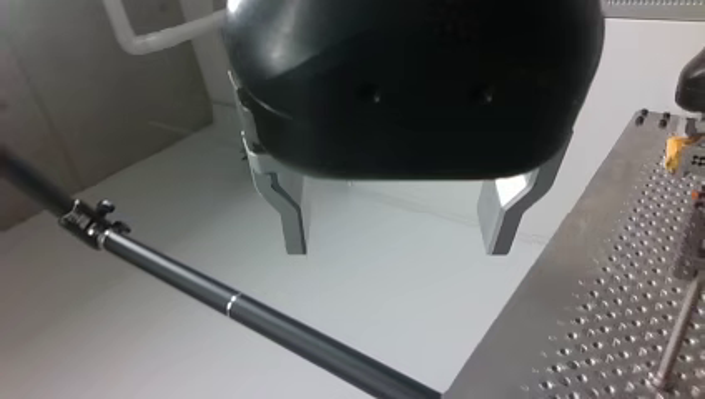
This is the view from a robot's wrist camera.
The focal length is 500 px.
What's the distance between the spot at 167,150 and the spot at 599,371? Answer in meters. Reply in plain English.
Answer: I get 2.55 m.
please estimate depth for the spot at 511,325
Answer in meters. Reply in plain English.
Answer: The depth is 0.45 m.
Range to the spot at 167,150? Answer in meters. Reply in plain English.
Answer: Estimated at 2.62 m.
